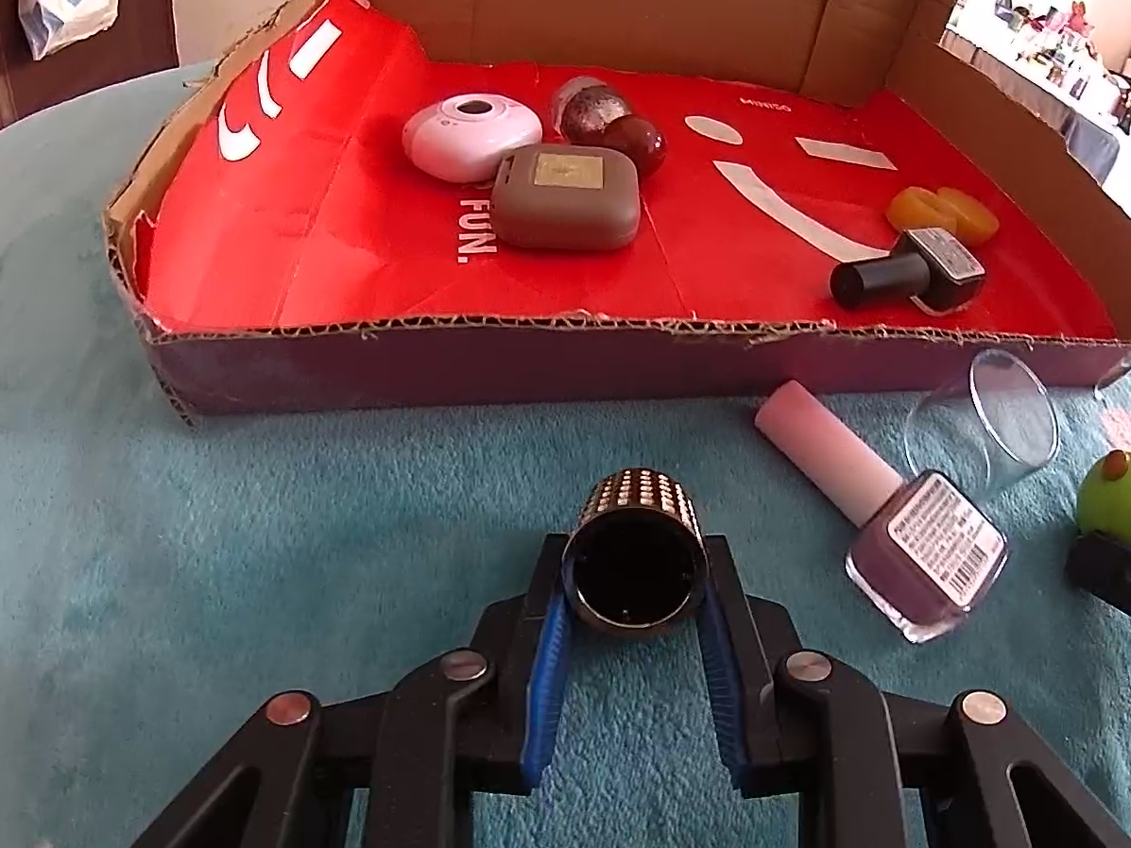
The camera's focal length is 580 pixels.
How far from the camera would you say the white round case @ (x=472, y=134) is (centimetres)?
About 18.8 cm.
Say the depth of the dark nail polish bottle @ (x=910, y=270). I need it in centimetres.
About 19.7 cm.
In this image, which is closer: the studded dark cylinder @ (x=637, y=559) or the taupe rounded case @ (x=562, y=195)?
The studded dark cylinder.
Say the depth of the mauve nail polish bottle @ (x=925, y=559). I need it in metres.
About 0.120 m.
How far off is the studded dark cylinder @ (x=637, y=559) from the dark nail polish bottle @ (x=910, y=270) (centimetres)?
About 15.9 cm.
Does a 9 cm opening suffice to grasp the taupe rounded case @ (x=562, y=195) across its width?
Yes.
